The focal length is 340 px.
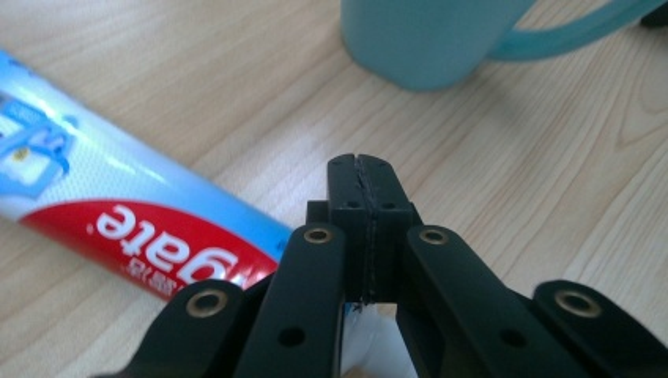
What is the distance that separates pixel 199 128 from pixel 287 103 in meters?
0.04

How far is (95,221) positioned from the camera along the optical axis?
10.3 centimetres

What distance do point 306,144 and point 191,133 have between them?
4.9cm

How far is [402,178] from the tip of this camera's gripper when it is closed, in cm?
4.1

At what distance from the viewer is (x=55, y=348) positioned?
0.12m

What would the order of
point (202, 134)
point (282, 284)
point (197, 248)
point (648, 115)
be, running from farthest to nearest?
point (648, 115) > point (202, 134) > point (197, 248) > point (282, 284)

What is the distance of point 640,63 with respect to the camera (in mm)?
184

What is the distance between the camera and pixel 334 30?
6.77 inches

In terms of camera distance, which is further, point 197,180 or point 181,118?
point 181,118

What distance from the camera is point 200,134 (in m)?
0.15

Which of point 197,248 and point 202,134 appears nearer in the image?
point 197,248

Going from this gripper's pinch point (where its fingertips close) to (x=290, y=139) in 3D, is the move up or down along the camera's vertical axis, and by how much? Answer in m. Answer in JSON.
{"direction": "up", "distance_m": 0.024}

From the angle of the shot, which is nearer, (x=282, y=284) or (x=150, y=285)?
(x=282, y=284)

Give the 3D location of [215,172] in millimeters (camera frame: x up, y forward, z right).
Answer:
(7, 140, -49)

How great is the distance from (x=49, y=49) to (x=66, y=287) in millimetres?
109

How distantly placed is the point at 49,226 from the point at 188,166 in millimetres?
50

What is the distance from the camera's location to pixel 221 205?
0.11m

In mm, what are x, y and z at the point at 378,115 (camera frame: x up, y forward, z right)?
(34, 157, 21)

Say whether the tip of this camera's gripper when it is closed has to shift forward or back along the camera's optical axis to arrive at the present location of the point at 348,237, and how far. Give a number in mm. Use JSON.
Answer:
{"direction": "back", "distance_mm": 27}

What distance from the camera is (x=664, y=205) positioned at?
15.5 cm

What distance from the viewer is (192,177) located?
119 millimetres

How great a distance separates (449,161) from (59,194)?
145 mm

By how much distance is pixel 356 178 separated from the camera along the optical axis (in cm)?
9.9

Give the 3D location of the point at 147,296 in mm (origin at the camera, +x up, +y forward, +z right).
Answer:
(-39, 123, -68)

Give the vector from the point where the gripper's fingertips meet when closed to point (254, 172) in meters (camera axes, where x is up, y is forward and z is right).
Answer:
(0.009, 0.030, -0.043)

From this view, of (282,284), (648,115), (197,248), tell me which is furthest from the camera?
(648,115)

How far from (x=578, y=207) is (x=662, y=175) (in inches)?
1.94
